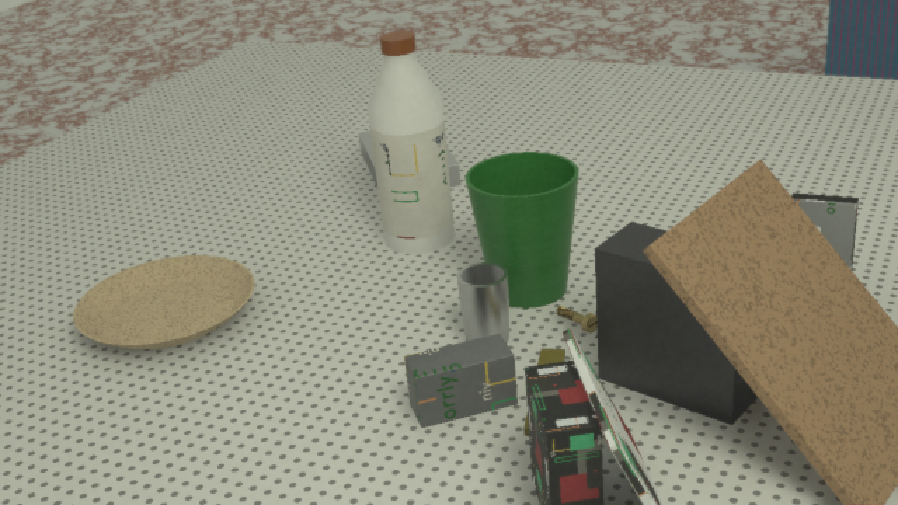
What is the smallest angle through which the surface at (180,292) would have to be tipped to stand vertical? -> Approximately 90 degrees
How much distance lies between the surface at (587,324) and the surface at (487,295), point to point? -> Approximately 3.3 inches
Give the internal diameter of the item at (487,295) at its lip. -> Approximately 1.3 inches
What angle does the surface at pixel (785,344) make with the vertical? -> Approximately 45 degrees
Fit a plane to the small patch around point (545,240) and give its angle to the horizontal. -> Approximately 83 degrees
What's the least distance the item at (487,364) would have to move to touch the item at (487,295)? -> Approximately 1.7 inches
